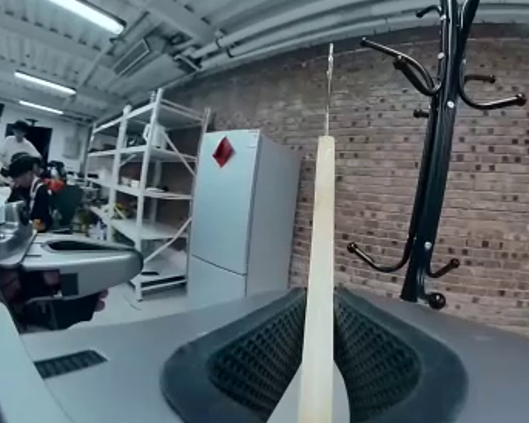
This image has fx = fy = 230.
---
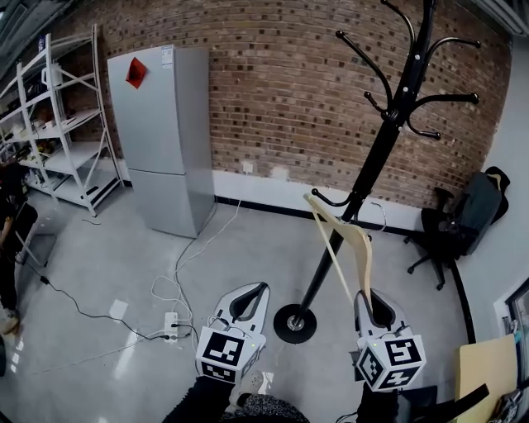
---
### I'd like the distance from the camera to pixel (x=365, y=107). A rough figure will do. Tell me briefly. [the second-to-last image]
Depth: 1.4 m.

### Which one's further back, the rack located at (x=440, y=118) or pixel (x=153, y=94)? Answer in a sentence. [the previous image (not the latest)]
The farther one is pixel (x=153, y=94).

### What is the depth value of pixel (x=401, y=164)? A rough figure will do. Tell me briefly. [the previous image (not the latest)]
1.3 m, roughly.

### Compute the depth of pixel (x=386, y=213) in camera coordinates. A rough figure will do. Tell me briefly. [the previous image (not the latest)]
Around 1.4 m.

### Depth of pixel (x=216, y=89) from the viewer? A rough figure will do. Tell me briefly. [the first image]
2.5 m.

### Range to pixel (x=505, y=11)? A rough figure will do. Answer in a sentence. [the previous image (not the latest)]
That's 0.6 m.

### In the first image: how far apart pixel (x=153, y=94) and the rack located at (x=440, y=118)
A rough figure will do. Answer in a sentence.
The distance is about 2.6 m.

